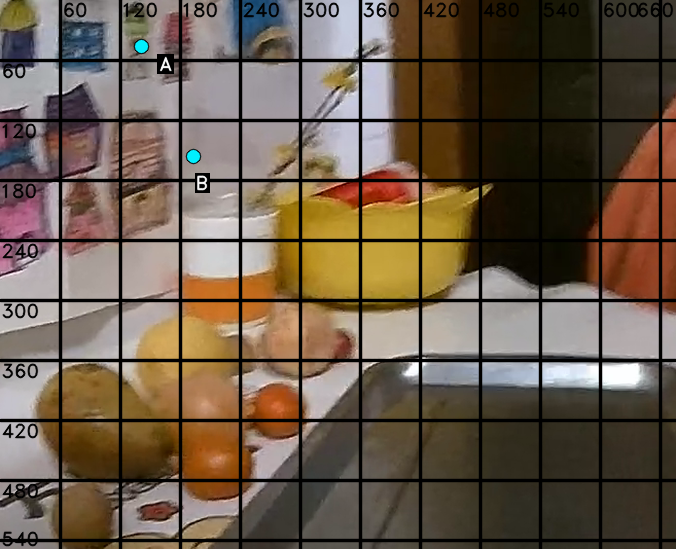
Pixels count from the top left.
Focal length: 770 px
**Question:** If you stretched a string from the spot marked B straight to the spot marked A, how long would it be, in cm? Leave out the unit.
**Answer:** 11.4

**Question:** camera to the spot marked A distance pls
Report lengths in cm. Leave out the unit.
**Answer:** 59.6

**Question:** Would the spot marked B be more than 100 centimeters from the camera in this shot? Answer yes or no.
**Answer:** no

